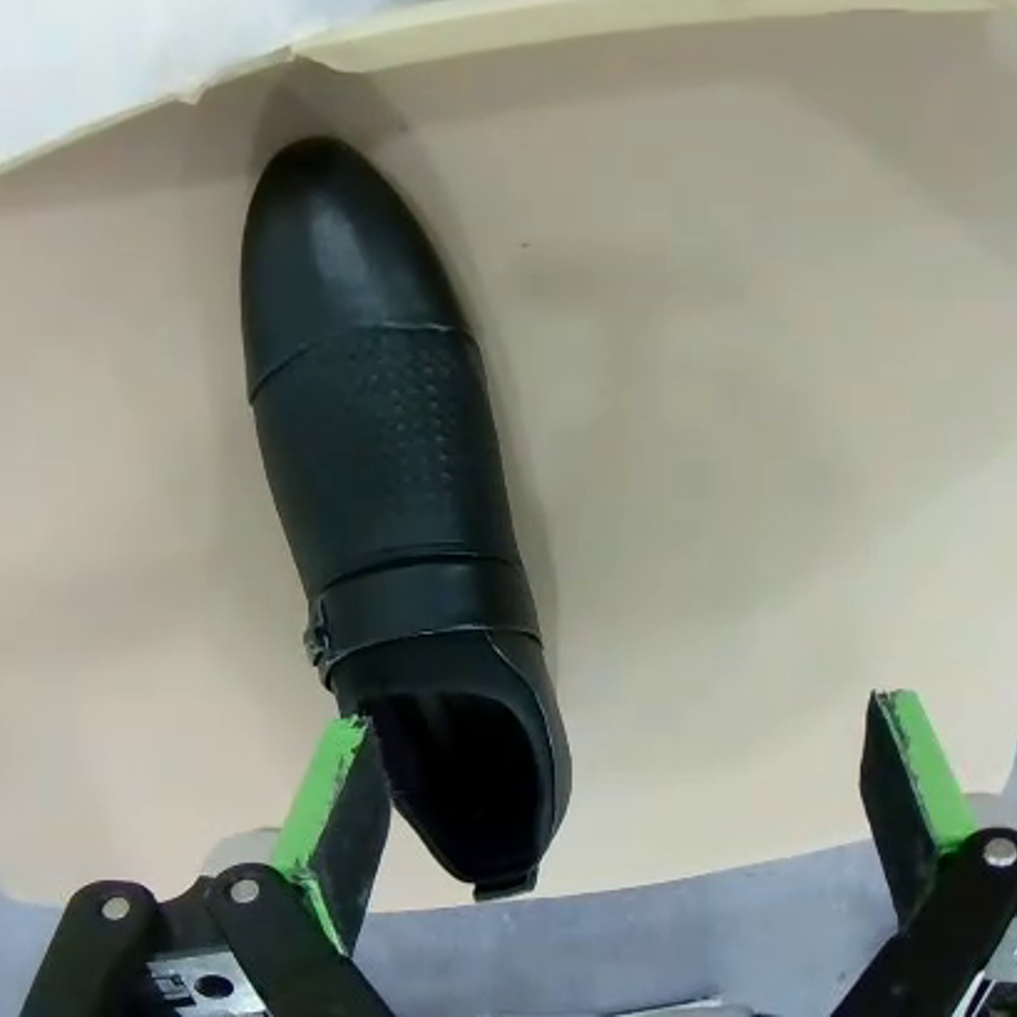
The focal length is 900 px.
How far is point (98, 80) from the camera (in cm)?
19.4
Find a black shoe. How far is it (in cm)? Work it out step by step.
Pixel: (366, 376)
Edge pixels: (289, 543), (505, 495)
Apparent size = sqrt((505 - 289)**2 + (543 - 495)**2) = 221 px
True size ~ 7.5 cm
Depth = focal length * true size / apparent size = 900 * 7.5 / 221 = 30.5 cm
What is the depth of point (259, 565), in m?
0.360
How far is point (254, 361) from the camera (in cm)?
29.5
